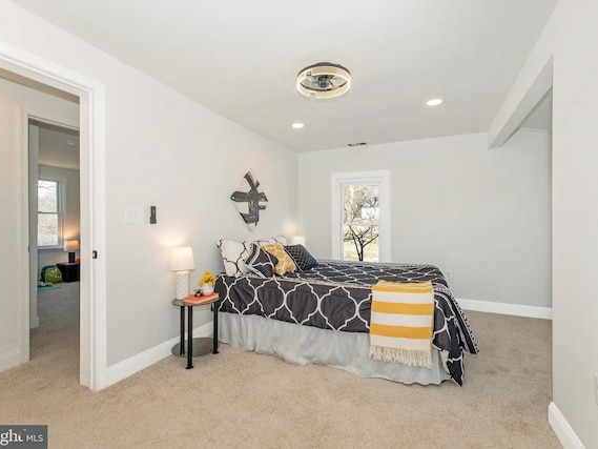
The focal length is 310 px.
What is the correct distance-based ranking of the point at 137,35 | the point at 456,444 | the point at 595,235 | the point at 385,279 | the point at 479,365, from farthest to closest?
the point at 385,279, the point at 479,365, the point at 137,35, the point at 456,444, the point at 595,235

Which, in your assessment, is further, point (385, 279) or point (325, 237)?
point (325, 237)

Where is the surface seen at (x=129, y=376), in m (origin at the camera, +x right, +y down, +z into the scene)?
(-1.30, 1.18, 2.47)

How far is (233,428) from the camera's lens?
1.85 metres

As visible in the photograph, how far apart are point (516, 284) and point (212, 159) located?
13.5ft

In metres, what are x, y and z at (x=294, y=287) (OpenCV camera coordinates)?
(-0.03, 0.56, 2.78)

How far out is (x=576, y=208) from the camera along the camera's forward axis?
1487mm

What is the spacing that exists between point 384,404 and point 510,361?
1401 mm

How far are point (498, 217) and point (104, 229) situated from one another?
4430mm

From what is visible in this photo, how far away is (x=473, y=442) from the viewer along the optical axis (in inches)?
66.1

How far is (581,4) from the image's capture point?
141cm

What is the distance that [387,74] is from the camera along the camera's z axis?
2512mm

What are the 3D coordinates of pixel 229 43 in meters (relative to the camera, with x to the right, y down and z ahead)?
(-0.47, -1.24, 2.15)

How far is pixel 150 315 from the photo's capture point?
8.84 feet

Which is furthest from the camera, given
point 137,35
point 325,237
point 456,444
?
point 325,237

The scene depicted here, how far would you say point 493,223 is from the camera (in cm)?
408

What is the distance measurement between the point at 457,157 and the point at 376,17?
301cm

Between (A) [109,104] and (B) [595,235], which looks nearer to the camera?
(B) [595,235]

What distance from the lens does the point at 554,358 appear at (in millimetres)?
1772

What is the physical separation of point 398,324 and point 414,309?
160 millimetres

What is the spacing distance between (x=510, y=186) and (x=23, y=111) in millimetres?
5297

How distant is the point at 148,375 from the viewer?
2.48 m
